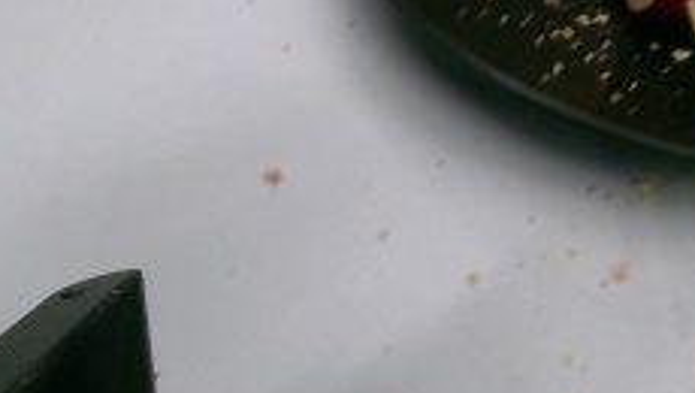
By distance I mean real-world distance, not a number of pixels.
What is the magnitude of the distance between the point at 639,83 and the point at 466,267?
0.074 meters

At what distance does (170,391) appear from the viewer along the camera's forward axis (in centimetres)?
13.4

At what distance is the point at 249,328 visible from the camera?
0.143 meters

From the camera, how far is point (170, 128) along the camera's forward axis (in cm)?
17.7

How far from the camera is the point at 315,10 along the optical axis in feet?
0.686

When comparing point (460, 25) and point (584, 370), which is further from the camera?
point (460, 25)

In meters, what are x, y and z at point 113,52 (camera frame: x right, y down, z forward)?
(-0.067, -0.040, 0.193)

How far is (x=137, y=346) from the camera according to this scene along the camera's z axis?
0.090m

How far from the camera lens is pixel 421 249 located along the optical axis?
0.519 ft

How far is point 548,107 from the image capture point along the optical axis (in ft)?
0.519

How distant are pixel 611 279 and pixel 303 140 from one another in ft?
0.282

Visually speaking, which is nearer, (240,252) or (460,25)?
(240,252)

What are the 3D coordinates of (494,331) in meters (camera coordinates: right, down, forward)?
(0.033, 0.031, 0.146)

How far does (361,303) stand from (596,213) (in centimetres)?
6.7

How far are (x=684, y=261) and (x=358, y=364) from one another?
8.7 centimetres

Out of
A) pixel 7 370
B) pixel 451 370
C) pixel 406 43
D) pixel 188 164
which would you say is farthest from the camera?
pixel 406 43

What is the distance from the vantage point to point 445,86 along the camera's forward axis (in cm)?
19.2

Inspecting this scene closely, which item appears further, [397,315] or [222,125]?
[222,125]

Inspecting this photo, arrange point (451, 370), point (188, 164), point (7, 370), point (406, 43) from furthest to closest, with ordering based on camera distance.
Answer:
point (406, 43)
point (188, 164)
point (451, 370)
point (7, 370)

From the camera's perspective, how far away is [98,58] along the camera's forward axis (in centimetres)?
19.2

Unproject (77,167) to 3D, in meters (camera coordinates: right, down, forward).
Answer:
(-0.068, -0.007, 0.168)

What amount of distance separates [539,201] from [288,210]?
6.4 centimetres
